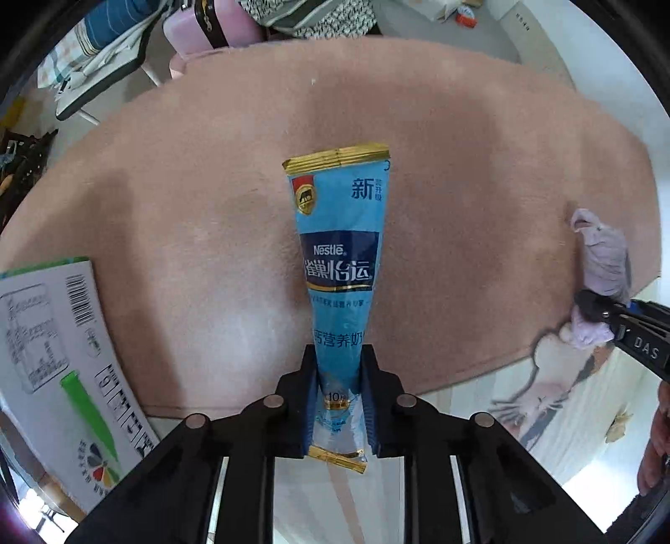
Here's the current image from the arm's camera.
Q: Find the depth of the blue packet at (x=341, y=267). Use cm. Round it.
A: 8
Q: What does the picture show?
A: A black gripper holds a blue Nestlé packet over a pinkish-tan mat, with a white printed box on the left and a lilac cloth held by another black gripper on the right.
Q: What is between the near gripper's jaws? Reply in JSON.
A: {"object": "blue Nestlé packet", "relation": "between", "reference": "black gripper jaws"}
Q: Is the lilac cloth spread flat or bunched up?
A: The lilac cloth is bunched up.
